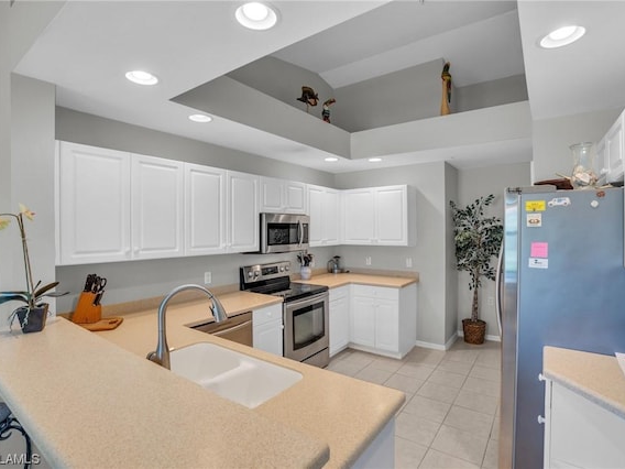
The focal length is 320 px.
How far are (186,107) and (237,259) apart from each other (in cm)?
166

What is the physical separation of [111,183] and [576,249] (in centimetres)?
291

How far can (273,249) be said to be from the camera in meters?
3.43

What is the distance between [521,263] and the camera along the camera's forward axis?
1.87 m

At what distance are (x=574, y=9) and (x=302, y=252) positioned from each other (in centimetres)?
348

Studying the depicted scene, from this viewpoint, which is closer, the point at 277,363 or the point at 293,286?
the point at 277,363

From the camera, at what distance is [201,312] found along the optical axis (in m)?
2.60

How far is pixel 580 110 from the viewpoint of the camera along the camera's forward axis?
2.46m

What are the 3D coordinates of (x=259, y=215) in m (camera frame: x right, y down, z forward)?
(-0.55, -0.20, 3.33)

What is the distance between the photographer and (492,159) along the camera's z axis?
13.0ft

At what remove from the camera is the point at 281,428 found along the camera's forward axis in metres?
0.74

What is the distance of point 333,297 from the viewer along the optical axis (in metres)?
3.85

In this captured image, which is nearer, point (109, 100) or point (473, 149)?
point (109, 100)

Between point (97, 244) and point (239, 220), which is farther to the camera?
point (239, 220)

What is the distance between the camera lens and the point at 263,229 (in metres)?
3.32

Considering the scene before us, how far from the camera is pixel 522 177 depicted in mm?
4173

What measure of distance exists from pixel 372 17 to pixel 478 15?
1.08 meters

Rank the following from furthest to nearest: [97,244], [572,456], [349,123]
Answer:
[349,123] > [97,244] > [572,456]

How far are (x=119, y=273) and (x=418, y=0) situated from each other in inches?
141

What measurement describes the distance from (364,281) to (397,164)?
1.66m

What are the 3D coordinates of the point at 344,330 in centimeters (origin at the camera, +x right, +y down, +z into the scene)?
(42, 124, 409)

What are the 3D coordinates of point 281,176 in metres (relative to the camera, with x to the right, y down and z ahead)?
(-0.40, -0.73, 4.05)

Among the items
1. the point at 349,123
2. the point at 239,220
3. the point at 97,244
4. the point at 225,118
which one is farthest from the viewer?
the point at 349,123
